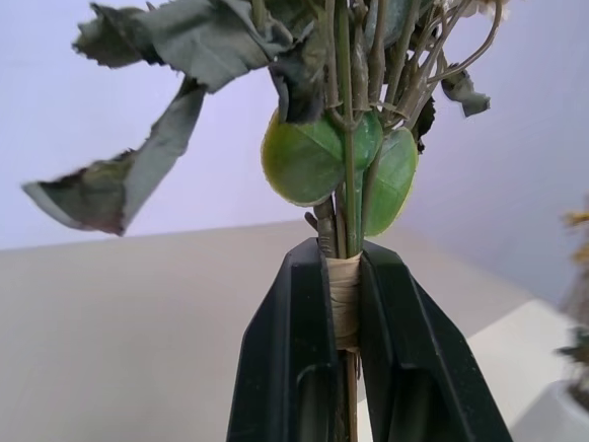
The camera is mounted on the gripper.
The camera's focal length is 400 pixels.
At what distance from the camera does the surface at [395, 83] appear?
0.088 meters

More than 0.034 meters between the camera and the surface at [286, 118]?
yes

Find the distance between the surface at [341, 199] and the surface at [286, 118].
0.022 meters

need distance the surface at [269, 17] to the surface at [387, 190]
0.044 meters

